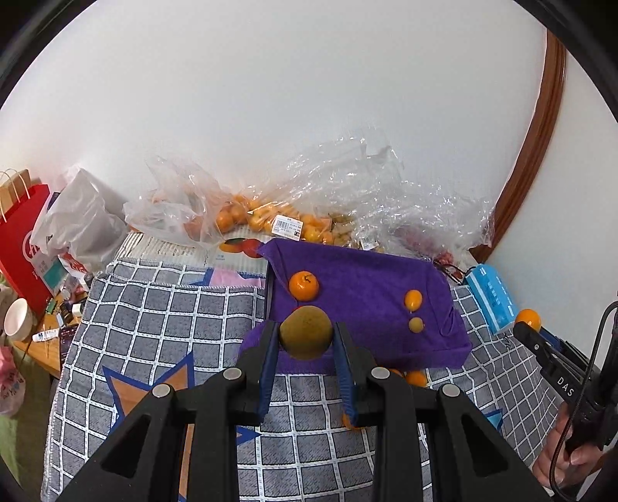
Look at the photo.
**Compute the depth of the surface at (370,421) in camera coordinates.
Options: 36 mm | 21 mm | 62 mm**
62 mm

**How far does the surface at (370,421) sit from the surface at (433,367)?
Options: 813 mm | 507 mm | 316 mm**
316 mm

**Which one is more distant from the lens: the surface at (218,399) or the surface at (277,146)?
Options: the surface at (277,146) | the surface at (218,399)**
the surface at (277,146)

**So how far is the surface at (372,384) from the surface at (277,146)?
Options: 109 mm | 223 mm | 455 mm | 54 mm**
455 mm

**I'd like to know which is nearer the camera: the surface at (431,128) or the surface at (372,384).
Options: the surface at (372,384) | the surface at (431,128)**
the surface at (372,384)

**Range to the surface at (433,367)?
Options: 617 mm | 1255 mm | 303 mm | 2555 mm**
303 mm

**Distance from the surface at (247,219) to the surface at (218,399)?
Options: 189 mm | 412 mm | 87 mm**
412 mm

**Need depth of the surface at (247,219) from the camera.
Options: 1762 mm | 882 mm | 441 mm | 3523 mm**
441 mm

